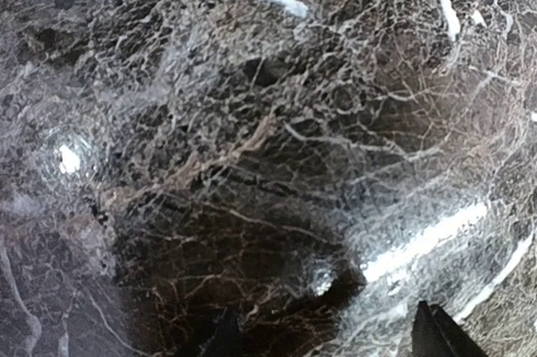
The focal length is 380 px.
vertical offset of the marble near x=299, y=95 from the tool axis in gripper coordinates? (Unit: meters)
0.052 m up
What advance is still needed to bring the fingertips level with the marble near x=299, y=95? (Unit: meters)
~0.038 m
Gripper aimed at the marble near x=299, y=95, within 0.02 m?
no
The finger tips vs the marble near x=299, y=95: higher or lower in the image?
lower
